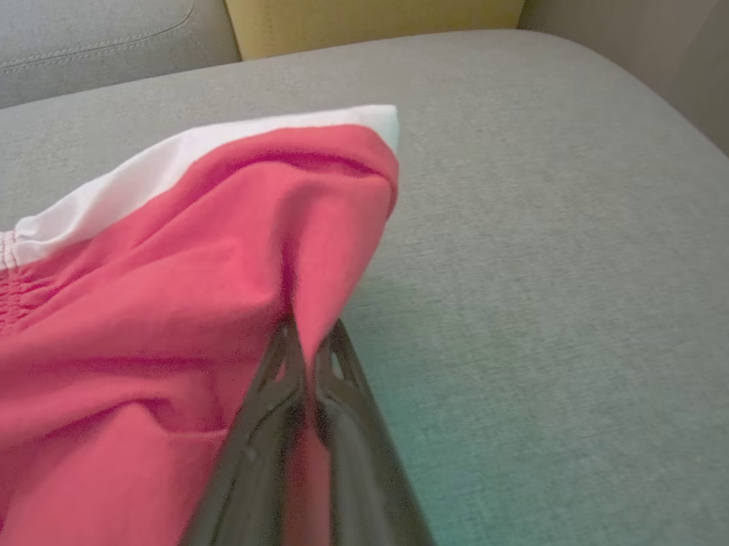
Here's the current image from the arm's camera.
[request] For this image, determine the depth of the point at <378, 274>. I need it in m.
[reply] 0.200
[request] Estimate the distance that separates the point at <378, 274> and the point at <217, 194>. I need it in m.
[reply] 0.102
[request] Please tell me the depth of the point at <600, 134> as seen from the camera. I need it in m.
[reply] 0.276
[request] Depth of the point at <565, 190> minus depth of the point at <217, 194> (m)?
[reply] 0.132
[request] Estimate the distance that separates the point at <565, 190> and the point at <600, 134>. I need it in m.
[reply] 0.061
[request] The point at <108, 254> — depth (m)?
[reply] 0.123
[request] Straight-line distance, the point at <108, 254> to the point at <421, 466> (m)?
[reply] 0.132
[request] Estimate depth: the point at <421, 466>. I need it in m.
[reply] 0.154
